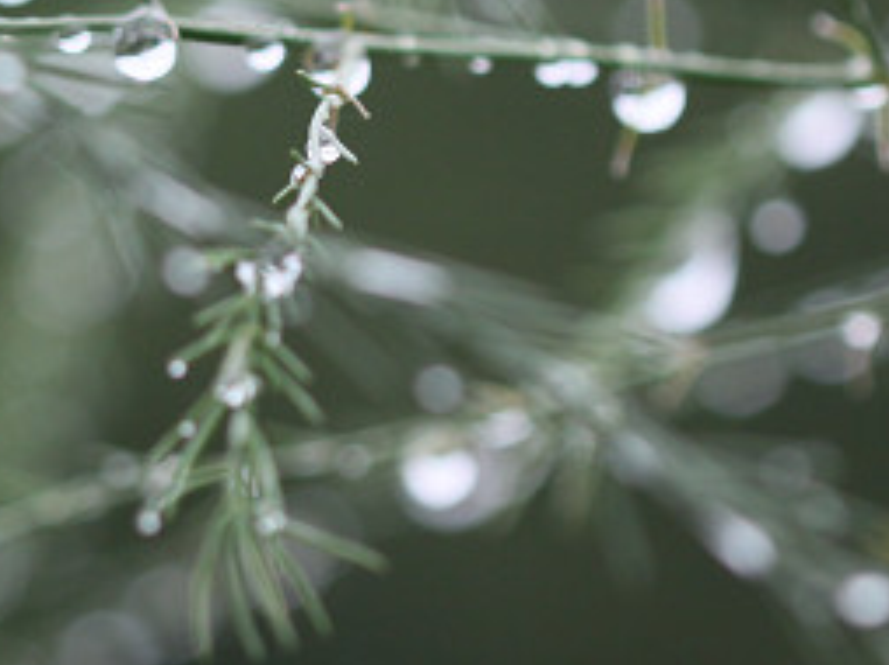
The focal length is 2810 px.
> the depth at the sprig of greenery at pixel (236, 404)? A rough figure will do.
0.14 m
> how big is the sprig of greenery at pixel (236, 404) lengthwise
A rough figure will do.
0.03 m
